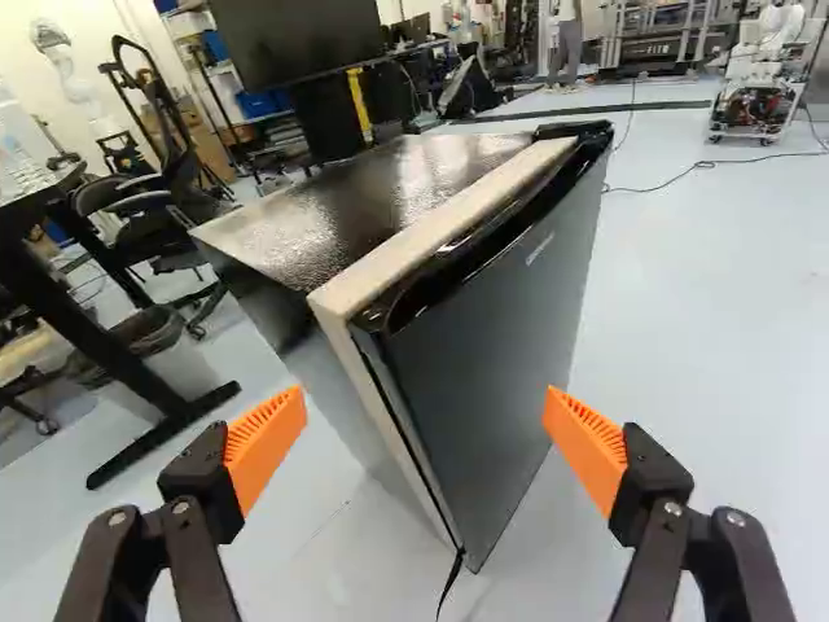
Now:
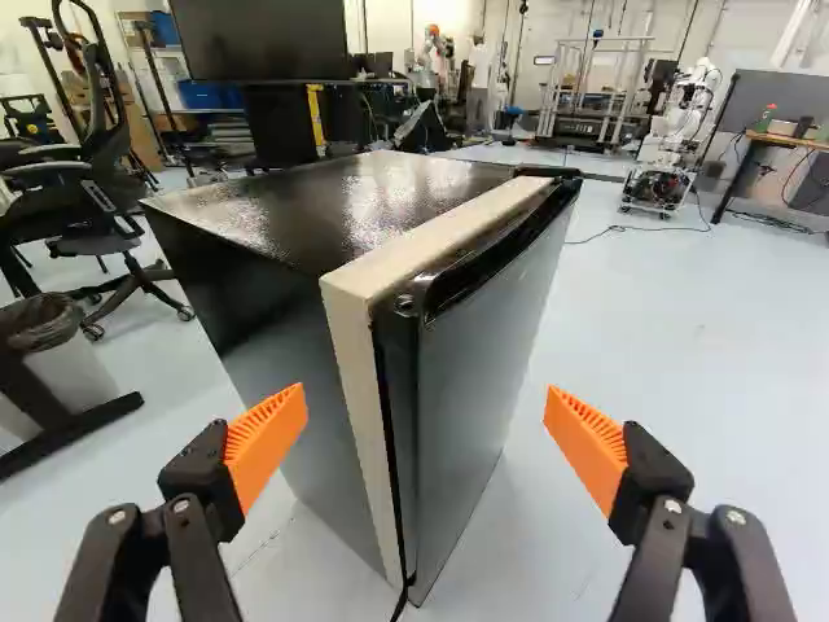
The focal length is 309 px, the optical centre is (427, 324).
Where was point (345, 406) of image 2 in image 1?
[363, 402]
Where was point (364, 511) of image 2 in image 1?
[409, 488]
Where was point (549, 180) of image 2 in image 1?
[571, 141]
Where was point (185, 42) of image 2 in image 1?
[234, 55]
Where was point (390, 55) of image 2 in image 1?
[427, 16]
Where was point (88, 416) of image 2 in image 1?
[199, 403]
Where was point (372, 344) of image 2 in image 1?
[358, 353]
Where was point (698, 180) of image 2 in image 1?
[808, 92]
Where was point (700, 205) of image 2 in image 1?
[812, 122]
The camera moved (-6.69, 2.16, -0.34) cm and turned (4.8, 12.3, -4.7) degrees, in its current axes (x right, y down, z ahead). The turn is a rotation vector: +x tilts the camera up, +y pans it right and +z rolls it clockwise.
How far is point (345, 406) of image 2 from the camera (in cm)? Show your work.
Match in image 1: (363, 402)
Lens distortion: small
Without the rotation = (363, 402) rotated by (-4.8, -12.3, 4.7) degrees = (279, 428)
Shift in x = 279 - 345 = -66 px
Pixels from centre = 279 - 427 = -148 px
Depth = (focal length * move right - pixels from centre * move ahead) / shift = (309 * (-6.69) - (-148) * (-0.34)) / (-66) = (-2067.21 - 50.32) / (-66) = -2117.53 / (-66) = 32.1 cm
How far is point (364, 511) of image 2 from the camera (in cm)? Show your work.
Match in image 1: (409, 488)
Lens distortion: small
Without the rotation = (409, 488) rotated by (-4.8, -12.3, 4.7) degrees = (322, 526)
Shift in x = 322 - 364 = -42 px
Pixels from centre = 322 - 427 = -105 px
Depth = (focal length * move right - pixels from centre * move ahead) / shift = (309 * (-6.69) - (-105) * (-0.34)) / (-42) = (-2067.21 - 35.7) / (-42) = -2102.91 / (-42) = 50.1 cm
